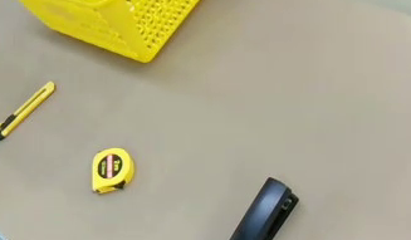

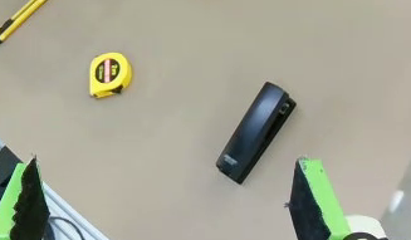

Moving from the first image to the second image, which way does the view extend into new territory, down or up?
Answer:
down
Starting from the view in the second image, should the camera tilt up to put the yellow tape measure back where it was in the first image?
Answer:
yes
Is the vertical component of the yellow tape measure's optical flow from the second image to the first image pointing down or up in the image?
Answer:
down
